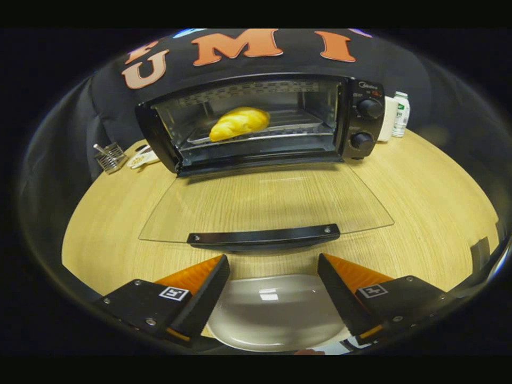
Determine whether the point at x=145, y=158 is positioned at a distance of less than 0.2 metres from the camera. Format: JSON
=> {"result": false}
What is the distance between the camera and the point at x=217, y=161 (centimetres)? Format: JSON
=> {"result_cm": 29.2}
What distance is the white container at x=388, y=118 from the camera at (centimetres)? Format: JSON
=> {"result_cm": 28.7}
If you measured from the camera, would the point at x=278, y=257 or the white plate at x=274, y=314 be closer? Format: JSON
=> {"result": "white plate at x=274, y=314"}
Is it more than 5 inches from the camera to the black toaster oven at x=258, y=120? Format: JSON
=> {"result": true}
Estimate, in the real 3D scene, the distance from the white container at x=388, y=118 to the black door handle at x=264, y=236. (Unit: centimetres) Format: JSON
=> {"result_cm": 41.1}
